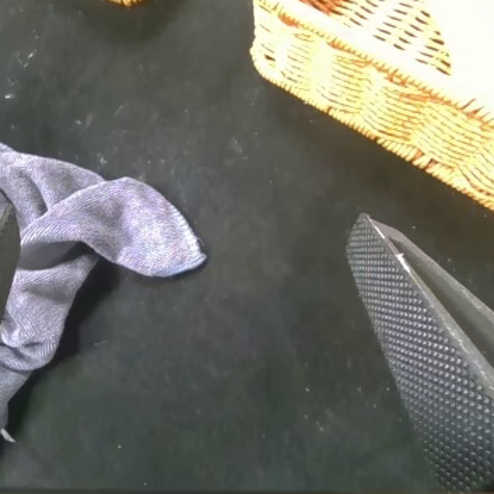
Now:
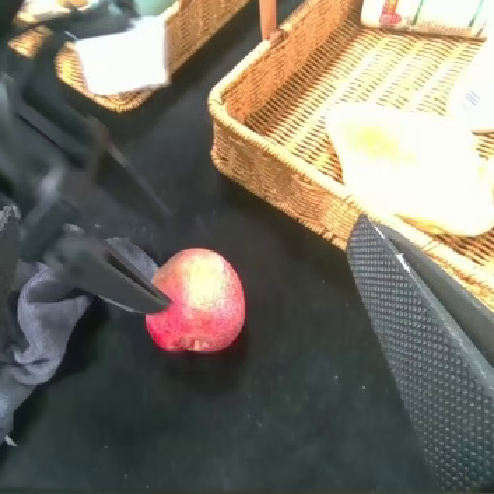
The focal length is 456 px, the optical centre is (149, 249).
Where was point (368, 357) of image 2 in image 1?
hidden
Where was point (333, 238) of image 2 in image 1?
[430, 165]
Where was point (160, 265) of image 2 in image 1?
[184, 213]
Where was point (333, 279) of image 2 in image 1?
[429, 224]
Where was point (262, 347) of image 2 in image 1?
[323, 322]
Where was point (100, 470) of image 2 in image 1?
[112, 476]
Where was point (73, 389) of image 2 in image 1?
[77, 374]
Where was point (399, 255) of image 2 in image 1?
on the gripper
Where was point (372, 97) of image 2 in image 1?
out of view
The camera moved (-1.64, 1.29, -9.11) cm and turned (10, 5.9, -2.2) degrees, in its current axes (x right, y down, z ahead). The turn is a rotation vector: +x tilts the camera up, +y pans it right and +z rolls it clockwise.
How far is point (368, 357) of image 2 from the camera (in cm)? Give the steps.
Match in image 1: hidden, so can't triangulate
Depth by eye ≈ 31.6 cm
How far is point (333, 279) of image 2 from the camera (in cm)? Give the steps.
Match in image 1: (429, 224)
Lens distortion: small
With the camera's turn undone = (429, 224) rotated by (-10, -5.9, 2.2) degrees = (369, 313)
Disparity in x = 369 - 333 = 36 px
Pixels from centre = 369 - 149 = 220 px
Depth = (focal length · move right - pixels from centre · move ahead) / disparity = (456 · (-1.64) - 220 · (-9.11)) / 36 = (-747.84 - (-2004.2)) / 36 = 1256.36 / 36 = 34.9 cm
